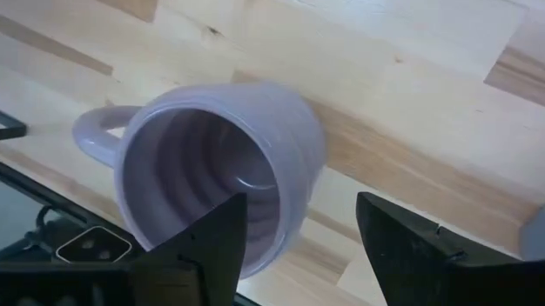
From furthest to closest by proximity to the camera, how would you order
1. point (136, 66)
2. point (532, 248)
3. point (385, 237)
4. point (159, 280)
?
point (136, 66)
point (532, 248)
point (385, 237)
point (159, 280)

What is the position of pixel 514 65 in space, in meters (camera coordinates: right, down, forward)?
(0.141, -0.051, 0.162)

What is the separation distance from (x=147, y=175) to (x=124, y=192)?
1.4 cm

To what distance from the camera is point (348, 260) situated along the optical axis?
21.7 centimetres

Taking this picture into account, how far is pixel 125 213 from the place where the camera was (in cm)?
12.4

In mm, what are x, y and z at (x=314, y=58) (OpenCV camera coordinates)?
(28, -64, 190)

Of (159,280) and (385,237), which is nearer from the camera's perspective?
(159,280)

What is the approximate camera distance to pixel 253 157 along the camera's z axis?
0.20 meters

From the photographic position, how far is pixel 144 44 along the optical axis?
0.721 ft

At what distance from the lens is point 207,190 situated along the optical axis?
178mm

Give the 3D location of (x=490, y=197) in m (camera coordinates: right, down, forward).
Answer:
(0.142, 0.029, 0.181)

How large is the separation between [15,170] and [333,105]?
0.32m

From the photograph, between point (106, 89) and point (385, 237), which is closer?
point (385, 237)

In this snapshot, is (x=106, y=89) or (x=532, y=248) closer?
(x=532, y=248)

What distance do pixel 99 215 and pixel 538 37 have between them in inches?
14.15

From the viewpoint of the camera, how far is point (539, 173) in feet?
0.56

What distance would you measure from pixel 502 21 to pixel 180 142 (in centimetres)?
19.5

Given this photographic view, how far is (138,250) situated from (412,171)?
0.768 ft

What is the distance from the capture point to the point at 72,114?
9.97 inches

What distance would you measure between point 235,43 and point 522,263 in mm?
196

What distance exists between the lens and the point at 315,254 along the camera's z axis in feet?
0.73

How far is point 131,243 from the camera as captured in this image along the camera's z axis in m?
0.26

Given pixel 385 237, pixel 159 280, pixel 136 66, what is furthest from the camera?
pixel 136 66
